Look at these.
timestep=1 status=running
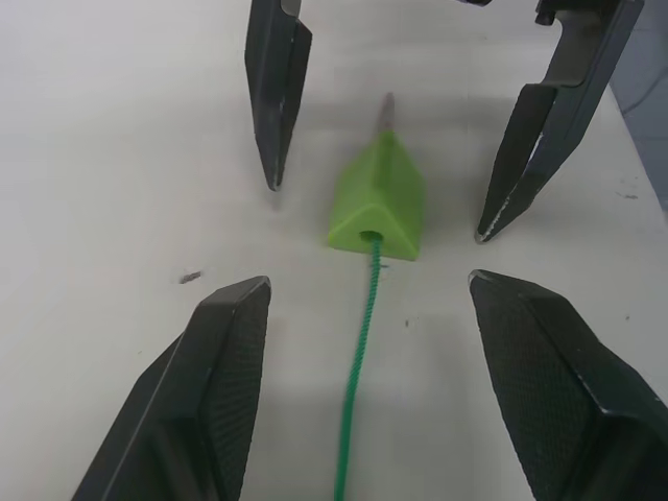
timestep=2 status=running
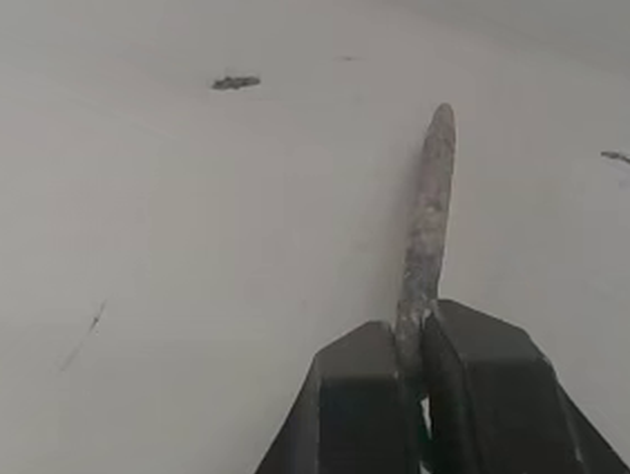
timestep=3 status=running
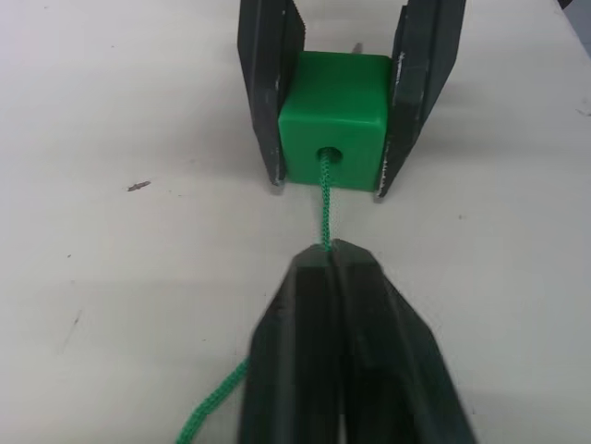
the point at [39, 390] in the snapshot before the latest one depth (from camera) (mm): 122
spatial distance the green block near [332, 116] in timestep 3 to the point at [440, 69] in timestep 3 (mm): 30
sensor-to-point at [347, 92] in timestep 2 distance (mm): 154
